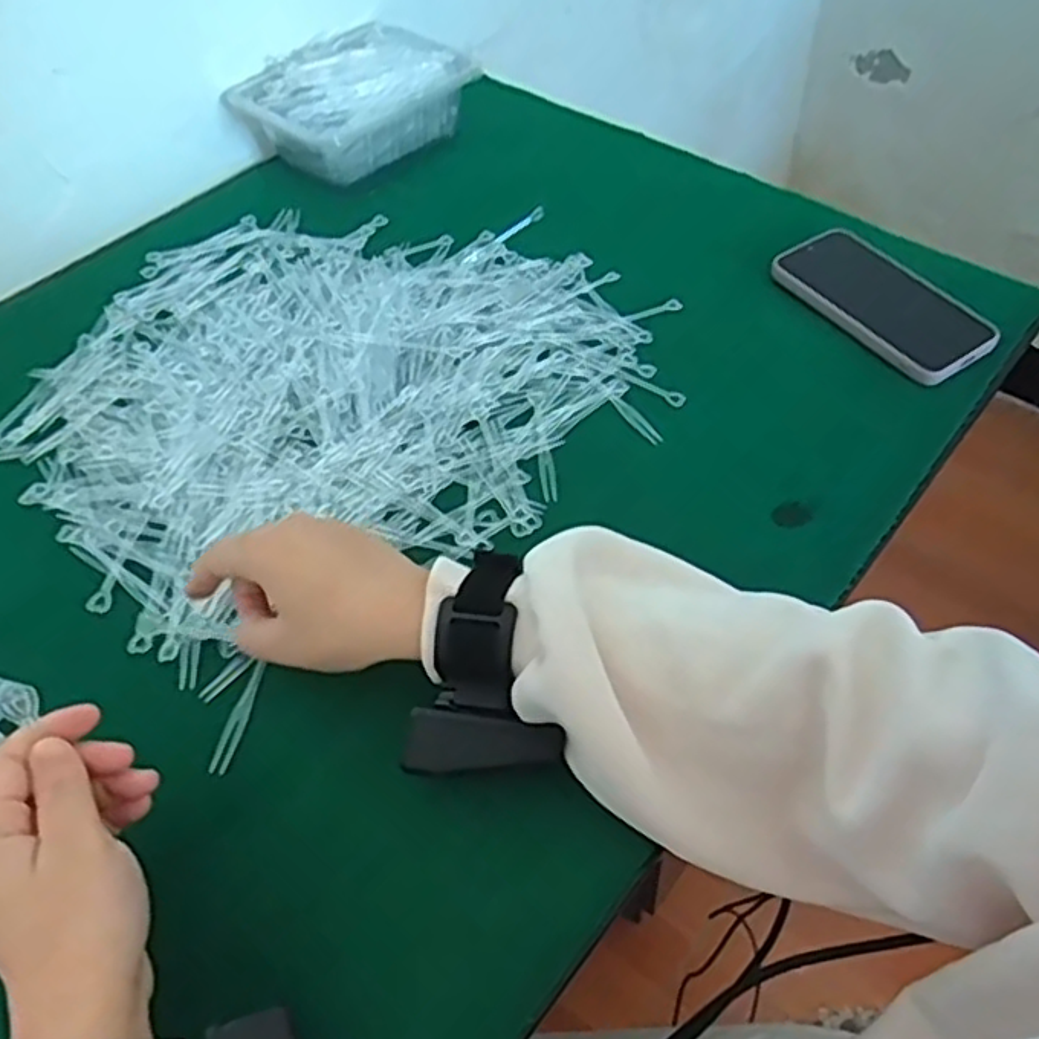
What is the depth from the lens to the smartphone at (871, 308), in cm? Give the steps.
Edges: (797, 246), (971, 365)
Real span across the line of sight ≈ 14.9 cm
Apparent span = √((971 - 797)² + (365 - 246)²) = 211 px
Focal length ≈ 880 px
Depth = focal length × real span / apparent span = 880 × 14.9 / 211 = 62.1 cm
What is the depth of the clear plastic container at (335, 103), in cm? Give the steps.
Edges: (276, 154), (469, 58)
Real span across the line of sight ≈ 18.3 cm
Apparent span = √((469 - 276)² + (154 - 58)²) = 216 px
Depth = focal length × real span / apparent span = 880 × 18.3 / 216 = 74.6 cm
